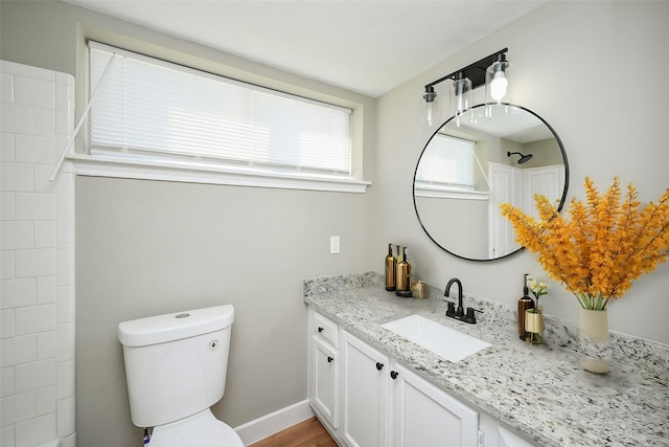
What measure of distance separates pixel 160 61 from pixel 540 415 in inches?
88.0

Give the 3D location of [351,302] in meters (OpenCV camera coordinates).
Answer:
(0.11, 0.49, 1.76)

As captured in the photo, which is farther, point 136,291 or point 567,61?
point 136,291

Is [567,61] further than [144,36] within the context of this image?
No

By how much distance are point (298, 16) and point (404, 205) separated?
4.11 feet

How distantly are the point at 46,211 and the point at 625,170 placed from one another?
7.62 feet

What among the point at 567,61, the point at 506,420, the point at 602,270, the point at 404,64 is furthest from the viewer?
the point at 404,64

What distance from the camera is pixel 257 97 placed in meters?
1.84

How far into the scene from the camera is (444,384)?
95 centimetres

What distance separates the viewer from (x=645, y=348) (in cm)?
97

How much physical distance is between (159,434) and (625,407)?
5.58 ft

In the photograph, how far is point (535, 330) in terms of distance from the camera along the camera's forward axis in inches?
45.6

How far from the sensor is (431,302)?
1731 mm

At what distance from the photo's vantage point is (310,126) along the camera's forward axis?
2039 millimetres

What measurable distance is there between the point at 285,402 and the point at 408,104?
85.2 inches

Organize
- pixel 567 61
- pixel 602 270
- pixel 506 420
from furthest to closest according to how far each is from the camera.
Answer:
1. pixel 567 61
2. pixel 602 270
3. pixel 506 420

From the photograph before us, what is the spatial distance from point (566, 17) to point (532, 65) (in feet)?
0.62

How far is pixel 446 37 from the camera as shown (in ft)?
4.82

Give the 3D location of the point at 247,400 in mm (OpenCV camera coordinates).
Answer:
(-535, 1084, 1722)

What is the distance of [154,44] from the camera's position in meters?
1.44

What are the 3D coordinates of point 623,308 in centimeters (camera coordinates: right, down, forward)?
(106, 31, 103)

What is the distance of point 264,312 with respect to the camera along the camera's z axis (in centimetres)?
177
